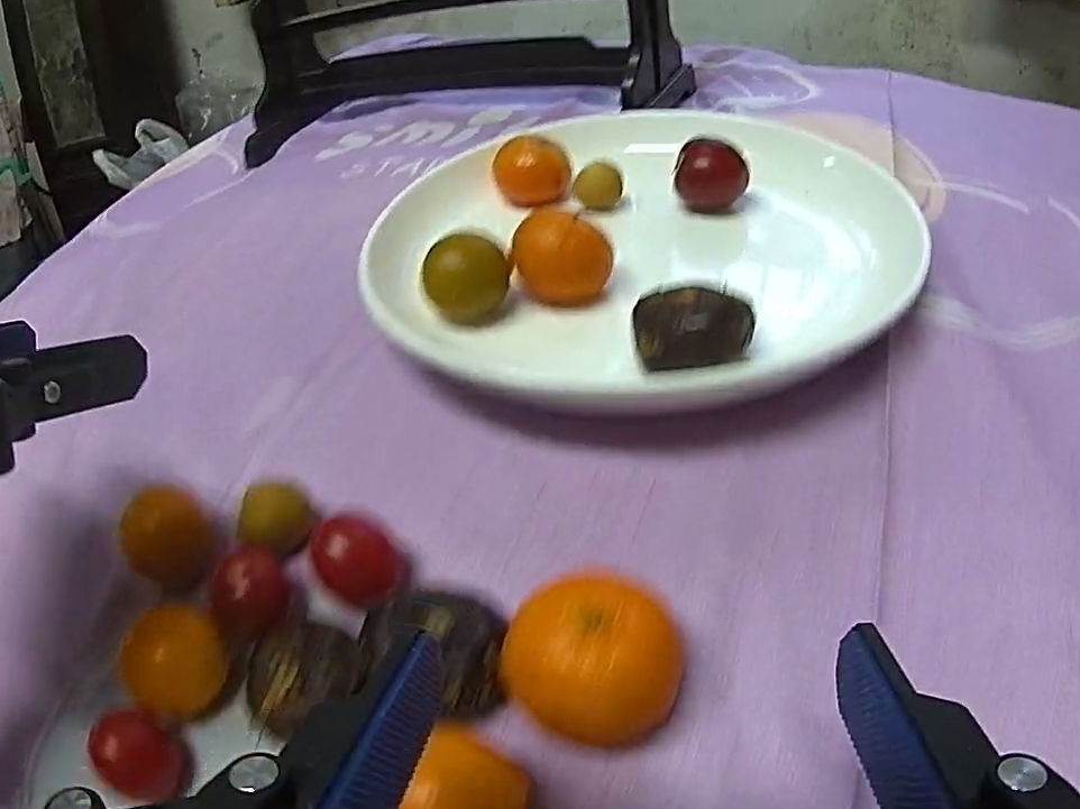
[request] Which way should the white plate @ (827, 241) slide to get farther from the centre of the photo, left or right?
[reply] right
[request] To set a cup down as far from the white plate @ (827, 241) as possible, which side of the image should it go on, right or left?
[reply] left
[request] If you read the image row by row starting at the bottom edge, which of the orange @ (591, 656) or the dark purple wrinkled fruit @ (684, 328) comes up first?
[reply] the orange
